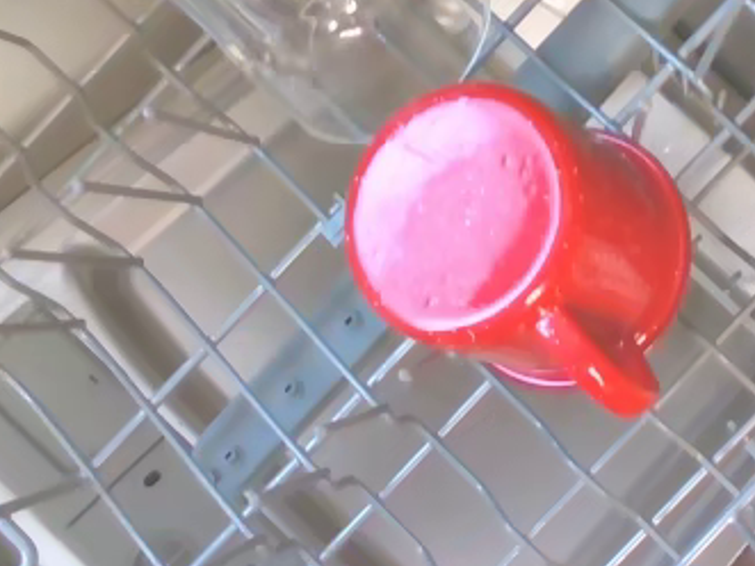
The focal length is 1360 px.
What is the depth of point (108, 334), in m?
0.758
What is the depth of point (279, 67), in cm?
44.4
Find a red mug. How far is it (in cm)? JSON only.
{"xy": [518, 240], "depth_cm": 38.3}
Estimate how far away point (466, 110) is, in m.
0.396
